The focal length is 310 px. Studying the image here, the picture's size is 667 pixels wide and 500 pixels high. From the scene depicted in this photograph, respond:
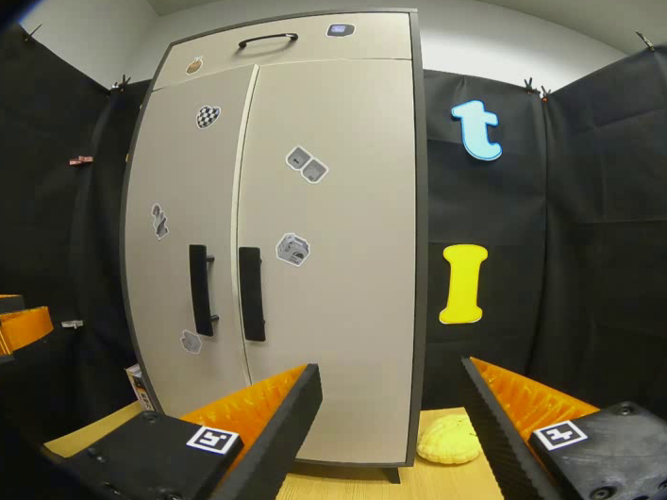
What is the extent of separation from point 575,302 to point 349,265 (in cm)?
94.0

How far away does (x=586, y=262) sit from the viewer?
2.546ft

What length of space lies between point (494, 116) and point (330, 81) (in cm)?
93.1

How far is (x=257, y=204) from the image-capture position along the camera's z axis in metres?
0.40

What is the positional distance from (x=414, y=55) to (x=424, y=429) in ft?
3.14

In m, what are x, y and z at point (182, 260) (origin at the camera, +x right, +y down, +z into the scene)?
(-0.230, 0.022, 0.421)

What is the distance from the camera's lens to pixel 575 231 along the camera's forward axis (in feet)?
2.73

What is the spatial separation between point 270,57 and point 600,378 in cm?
132.5

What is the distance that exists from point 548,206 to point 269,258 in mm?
1128

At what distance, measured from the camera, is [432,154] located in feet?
3.19

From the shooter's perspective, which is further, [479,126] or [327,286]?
[479,126]

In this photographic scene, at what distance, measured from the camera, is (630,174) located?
0.57 meters

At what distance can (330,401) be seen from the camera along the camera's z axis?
1.360 ft

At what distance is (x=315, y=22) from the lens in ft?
1.38

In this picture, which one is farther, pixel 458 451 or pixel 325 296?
pixel 458 451

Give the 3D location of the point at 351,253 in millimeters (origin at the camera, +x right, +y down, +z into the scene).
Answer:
(23, 5, 398)

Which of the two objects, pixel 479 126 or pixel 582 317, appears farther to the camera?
pixel 479 126

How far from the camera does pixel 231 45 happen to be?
43.4 centimetres

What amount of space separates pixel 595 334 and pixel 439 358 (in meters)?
0.57

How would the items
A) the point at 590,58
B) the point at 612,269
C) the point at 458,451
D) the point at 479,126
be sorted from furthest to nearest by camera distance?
the point at 590,58, the point at 479,126, the point at 612,269, the point at 458,451

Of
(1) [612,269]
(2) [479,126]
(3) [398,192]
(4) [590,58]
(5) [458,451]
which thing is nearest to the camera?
(3) [398,192]

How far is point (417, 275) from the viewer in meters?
0.40

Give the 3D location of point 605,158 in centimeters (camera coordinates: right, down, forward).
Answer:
(90.6, -34.0, 67.3)
